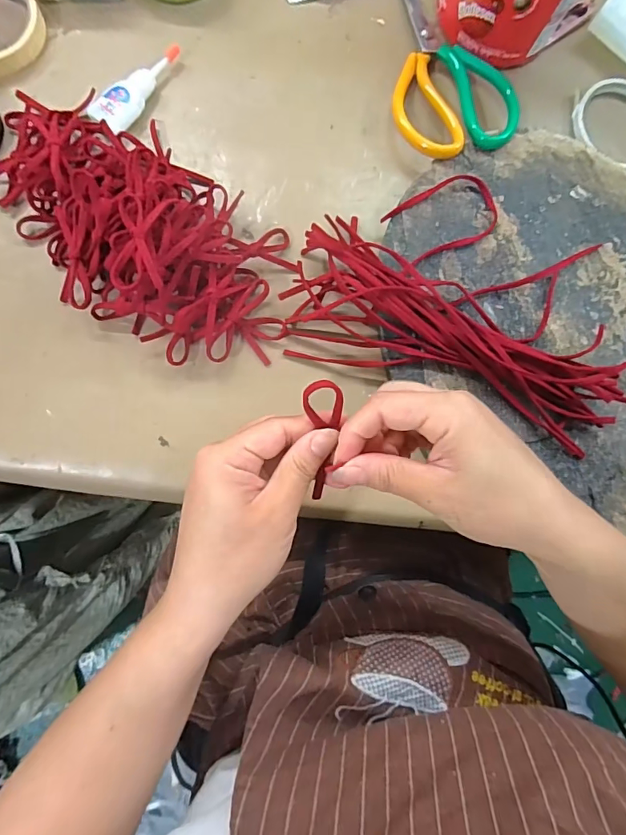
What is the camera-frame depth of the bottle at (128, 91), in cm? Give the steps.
Edge pixels: (98, 121), (175, 45)
Physical span parallel to the image plane ≈ 8.8 cm
Apparent span = √((175 - 98)² + (121 - 45)²) = 108 px
Focal length ≈ 450 px
Depth = focal length × physical span / apparent span = 450 × 8.8 / 108 = 36.7 cm
